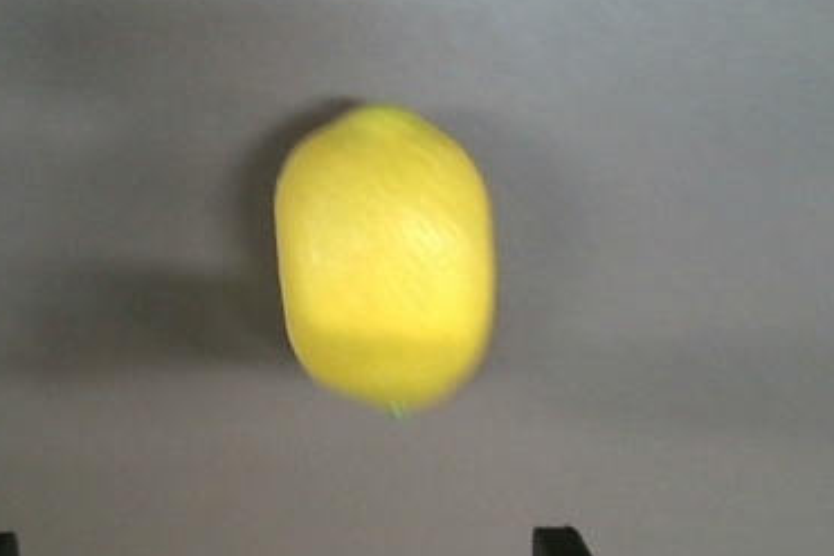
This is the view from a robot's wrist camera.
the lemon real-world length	8 centimeters
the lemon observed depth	21 centimeters
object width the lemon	5 centimeters
